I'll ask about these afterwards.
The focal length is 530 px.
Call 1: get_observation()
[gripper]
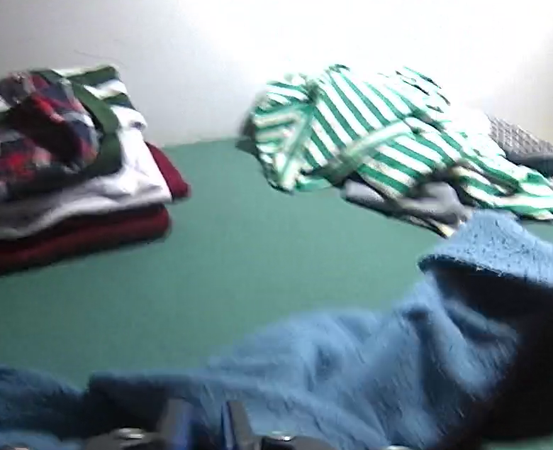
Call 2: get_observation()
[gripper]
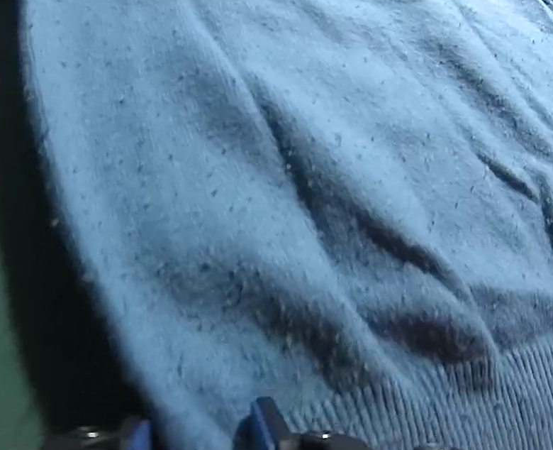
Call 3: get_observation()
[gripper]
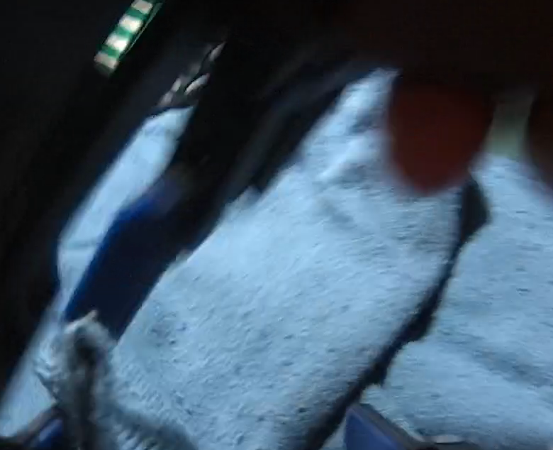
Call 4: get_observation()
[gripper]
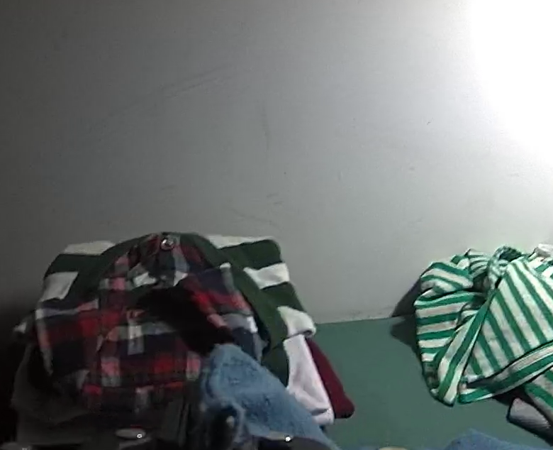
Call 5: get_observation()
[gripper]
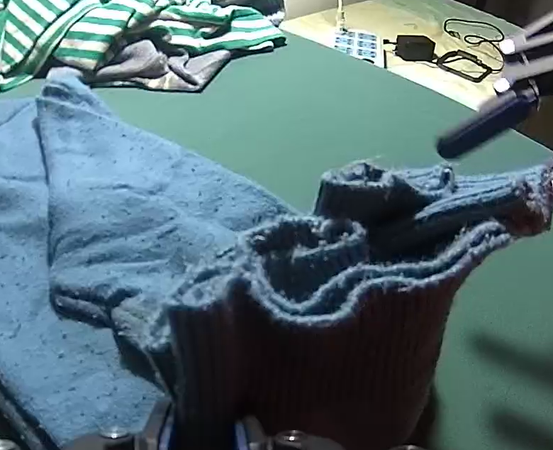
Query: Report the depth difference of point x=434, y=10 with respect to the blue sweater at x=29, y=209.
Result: roughly 0.898 m
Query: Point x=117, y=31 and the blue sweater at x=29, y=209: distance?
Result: roughly 0.254 m
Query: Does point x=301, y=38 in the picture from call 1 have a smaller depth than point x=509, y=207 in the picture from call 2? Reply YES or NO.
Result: NO
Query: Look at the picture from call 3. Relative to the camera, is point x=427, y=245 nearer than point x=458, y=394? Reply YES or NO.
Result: NO
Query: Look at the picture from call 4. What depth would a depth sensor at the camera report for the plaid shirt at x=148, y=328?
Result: roughly 0.386 m
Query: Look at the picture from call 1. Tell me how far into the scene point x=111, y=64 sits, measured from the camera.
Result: roughly 0.598 m
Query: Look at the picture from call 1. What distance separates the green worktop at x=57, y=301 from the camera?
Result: roughly 0.410 m
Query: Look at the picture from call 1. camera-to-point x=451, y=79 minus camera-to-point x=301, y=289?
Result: roughly 0.369 m
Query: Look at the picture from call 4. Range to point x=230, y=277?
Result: roughly 0.420 m
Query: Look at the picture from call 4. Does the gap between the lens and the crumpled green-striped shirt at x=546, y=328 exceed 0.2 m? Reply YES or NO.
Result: YES
